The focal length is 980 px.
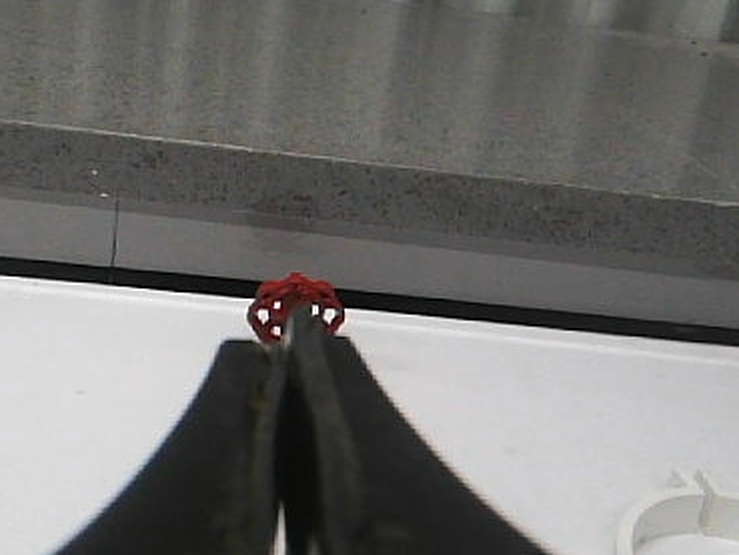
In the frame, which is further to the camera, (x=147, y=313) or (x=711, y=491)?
(x=147, y=313)

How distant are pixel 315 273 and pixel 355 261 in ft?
0.084

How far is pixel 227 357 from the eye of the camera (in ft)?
0.389

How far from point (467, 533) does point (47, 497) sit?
36.5 cm

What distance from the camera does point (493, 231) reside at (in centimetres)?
58.6

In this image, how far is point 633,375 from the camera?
22.98 inches

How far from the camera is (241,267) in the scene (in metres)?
0.595

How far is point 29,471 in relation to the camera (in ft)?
1.380

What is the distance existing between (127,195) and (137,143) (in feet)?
0.113

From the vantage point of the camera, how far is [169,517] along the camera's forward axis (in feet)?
0.264

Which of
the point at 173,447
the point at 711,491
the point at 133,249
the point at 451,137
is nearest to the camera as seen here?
the point at 173,447

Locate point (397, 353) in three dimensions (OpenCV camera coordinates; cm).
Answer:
(1.5, 4.2, 56.2)

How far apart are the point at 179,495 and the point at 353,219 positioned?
0.498 m

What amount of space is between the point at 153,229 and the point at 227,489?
50.4cm

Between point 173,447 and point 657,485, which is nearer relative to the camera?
point 173,447

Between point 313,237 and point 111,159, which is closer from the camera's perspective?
point 111,159

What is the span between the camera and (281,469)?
0.117 metres

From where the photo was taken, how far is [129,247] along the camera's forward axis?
580 mm

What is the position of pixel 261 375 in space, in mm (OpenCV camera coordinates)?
(-12, 11, 113)

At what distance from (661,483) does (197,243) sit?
0.920 feet

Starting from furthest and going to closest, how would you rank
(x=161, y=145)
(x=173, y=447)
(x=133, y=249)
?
1. (x=133, y=249)
2. (x=161, y=145)
3. (x=173, y=447)

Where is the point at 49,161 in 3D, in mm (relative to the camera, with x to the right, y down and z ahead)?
(-182, -65, 544)

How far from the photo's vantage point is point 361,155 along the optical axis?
22.41 inches
